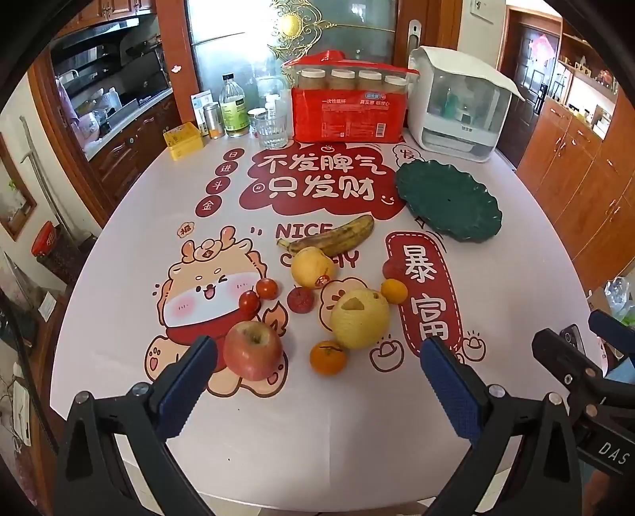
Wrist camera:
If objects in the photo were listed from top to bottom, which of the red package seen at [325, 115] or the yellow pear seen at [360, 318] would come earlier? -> the red package
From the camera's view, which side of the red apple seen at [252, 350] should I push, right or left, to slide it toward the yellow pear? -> left
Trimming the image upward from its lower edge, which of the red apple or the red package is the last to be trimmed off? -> the red package
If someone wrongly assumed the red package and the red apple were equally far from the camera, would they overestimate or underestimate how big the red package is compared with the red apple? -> underestimate
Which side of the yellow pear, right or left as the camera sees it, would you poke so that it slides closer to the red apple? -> right
